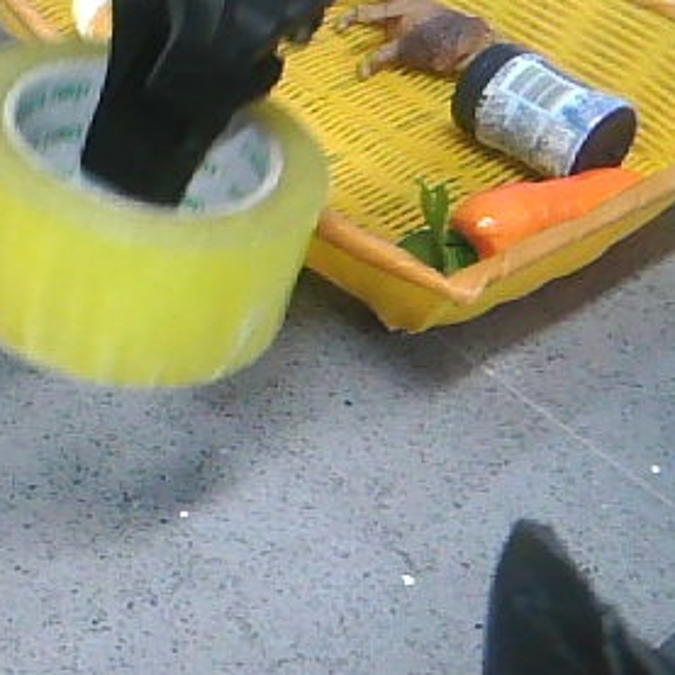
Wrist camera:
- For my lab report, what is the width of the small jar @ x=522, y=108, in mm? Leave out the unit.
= 44
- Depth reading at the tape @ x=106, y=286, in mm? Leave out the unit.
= 312
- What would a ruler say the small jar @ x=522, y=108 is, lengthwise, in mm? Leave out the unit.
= 89
